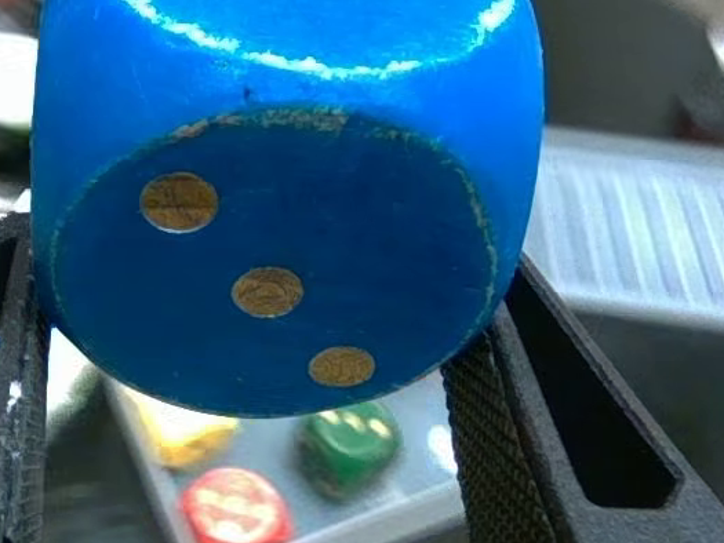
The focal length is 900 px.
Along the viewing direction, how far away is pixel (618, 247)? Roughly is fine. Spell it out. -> seven hundred seventy millimetres
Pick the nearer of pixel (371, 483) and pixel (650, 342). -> pixel (371, 483)
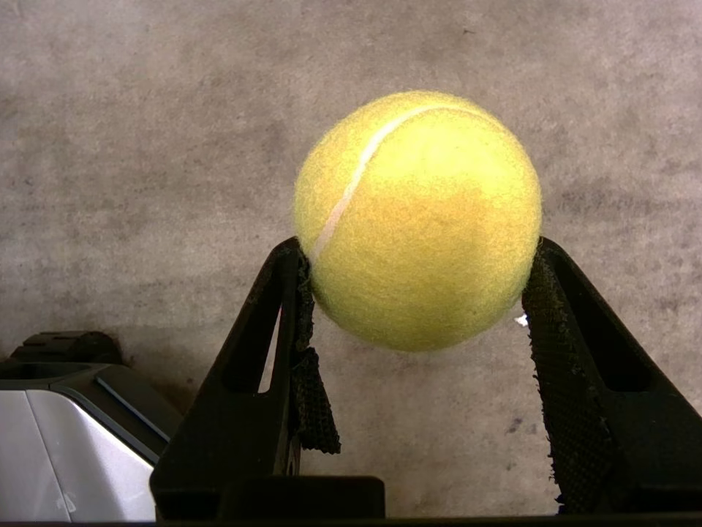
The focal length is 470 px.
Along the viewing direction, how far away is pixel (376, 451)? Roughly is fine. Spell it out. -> five hundred forty-seven millimetres
